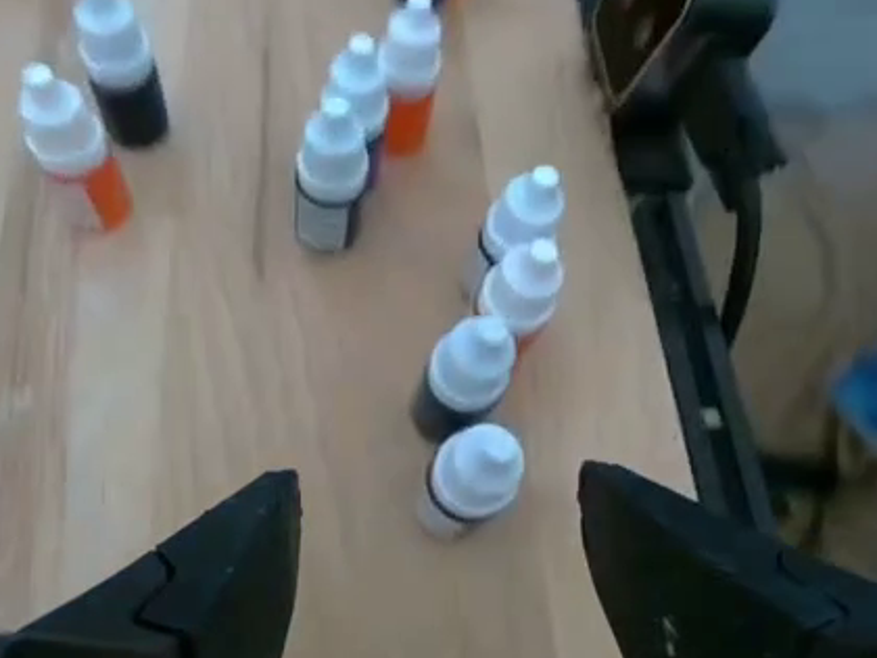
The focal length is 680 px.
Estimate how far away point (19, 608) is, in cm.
15.3
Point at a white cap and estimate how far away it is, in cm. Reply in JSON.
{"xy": [63, 128], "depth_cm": 16.7}
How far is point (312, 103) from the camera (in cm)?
22.3
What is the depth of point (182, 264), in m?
0.194
